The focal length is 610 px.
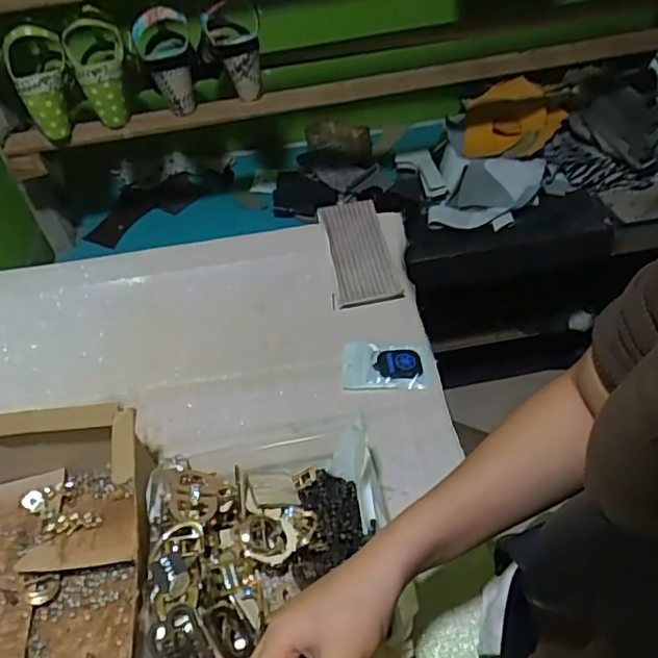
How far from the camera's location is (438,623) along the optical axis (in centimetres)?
51.1

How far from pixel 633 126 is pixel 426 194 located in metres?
0.342

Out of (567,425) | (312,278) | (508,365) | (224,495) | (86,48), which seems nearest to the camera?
(567,425)

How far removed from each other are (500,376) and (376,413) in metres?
0.893

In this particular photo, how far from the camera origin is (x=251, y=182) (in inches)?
44.26

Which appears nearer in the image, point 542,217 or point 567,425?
point 567,425

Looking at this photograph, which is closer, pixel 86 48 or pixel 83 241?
pixel 86 48

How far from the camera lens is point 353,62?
0.986m

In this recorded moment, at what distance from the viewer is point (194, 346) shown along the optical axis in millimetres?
736

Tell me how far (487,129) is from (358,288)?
0.446m

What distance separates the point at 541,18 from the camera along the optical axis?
42.27 inches

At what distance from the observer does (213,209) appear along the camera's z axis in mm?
1119

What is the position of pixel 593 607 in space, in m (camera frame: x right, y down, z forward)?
(0.127, 0.134, 0.295)

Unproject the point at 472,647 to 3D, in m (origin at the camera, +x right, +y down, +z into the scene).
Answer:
(0.116, 0.257, 0.495)

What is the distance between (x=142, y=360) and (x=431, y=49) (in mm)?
703

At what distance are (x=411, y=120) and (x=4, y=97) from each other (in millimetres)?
718

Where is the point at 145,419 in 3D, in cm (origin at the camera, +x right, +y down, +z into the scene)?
(-20.0, 9.8, 66.6)

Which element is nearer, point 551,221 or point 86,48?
point 86,48

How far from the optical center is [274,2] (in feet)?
2.855

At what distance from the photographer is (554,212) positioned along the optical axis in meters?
0.990

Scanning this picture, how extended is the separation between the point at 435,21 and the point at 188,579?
0.946 metres

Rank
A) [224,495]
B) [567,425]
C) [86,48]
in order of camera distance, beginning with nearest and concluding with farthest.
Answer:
1. [567,425]
2. [224,495]
3. [86,48]

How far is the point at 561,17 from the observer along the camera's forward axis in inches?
42.90
